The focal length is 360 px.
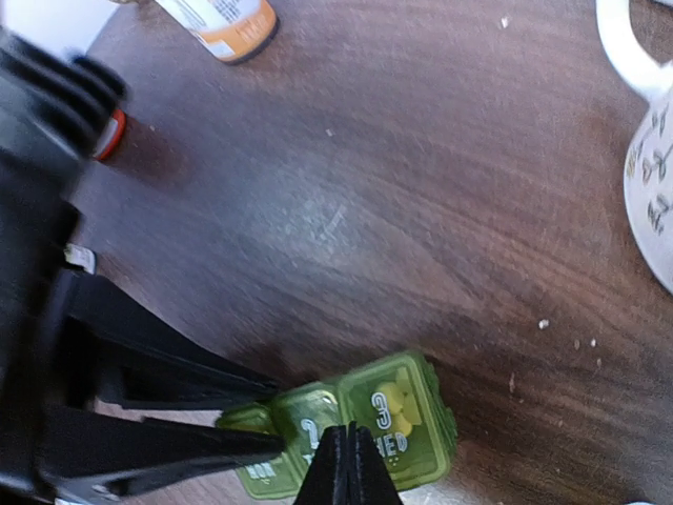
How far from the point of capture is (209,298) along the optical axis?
17.7 cm

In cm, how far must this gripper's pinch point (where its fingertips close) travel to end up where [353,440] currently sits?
1.1

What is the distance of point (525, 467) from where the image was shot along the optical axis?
0.343 ft

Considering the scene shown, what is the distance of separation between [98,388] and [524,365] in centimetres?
16.3

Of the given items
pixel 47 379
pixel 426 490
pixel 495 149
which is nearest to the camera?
pixel 47 379

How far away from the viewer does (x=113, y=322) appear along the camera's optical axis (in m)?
0.09

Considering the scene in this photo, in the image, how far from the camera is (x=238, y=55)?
0.683 ft

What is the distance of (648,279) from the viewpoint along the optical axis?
0.335ft

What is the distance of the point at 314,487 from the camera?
2.47 inches

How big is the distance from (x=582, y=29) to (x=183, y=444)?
0.24m

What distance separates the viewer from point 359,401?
0.348 feet

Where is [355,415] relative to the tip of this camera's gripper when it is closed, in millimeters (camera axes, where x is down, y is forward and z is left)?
(-2, 13, -3)

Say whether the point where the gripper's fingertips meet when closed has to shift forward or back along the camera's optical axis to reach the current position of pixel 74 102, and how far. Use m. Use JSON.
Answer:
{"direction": "back", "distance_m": 0.059}

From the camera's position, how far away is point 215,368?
0.355ft

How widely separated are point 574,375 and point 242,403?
0.413ft

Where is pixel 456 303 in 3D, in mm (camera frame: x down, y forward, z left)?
(20, 131, -44)

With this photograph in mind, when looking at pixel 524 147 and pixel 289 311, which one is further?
pixel 289 311

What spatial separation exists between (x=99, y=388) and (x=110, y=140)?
0.23 meters

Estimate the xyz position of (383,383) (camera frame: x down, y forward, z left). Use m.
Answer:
(0.041, 0.105, -0.013)

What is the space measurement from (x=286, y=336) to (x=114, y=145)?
0.24 m

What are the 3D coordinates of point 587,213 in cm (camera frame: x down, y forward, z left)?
(-1.5, 11.8, -9.7)

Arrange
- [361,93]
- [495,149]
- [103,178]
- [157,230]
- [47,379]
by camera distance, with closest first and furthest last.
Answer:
[47,379], [495,149], [361,93], [157,230], [103,178]

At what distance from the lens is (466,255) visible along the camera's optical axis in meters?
0.13

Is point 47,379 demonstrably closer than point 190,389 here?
Yes

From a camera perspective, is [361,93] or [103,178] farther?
[103,178]

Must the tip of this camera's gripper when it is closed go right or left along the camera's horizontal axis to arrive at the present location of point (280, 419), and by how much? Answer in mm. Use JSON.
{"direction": "left", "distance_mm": 24}

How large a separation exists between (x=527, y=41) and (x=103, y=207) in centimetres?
31.2
